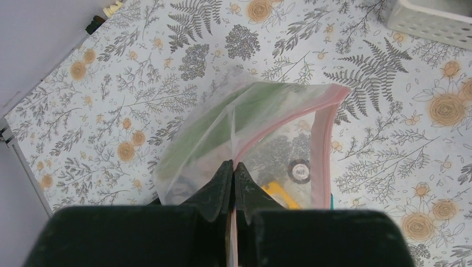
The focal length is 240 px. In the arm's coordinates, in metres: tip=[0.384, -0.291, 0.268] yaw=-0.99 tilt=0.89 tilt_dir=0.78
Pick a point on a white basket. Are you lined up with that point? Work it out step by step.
White basket: pixel (438, 22)
Going straight down, the gripper lands at: (273, 146)
Offset right in the picture ≈ 0.199 m
Offset up in the picture ≈ 0.153 m
Picture right, in the arm's axes = (cos(yaw), sin(yaw)) = (cos(-0.99), sin(-0.99)) = (0.549, -0.836)
Picture up, in the arm's axes = (-sin(yaw), cos(yaw)) = (0.836, 0.549)
Move = offset right * picture right + offset up * picture up = 0.199 * (0.549, -0.836) + 0.153 * (0.836, 0.549) = (0.237, -0.082) m
Goal = tip + move = (0.384, -0.291) + (0.237, -0.082) = (0.621, -0.373) m
Distance to move = sqrt(0.237^2 + (-0.082)^2) = 0.251 m
Lined up (within 0.02 m)? 0.251 >= 0.02, so no
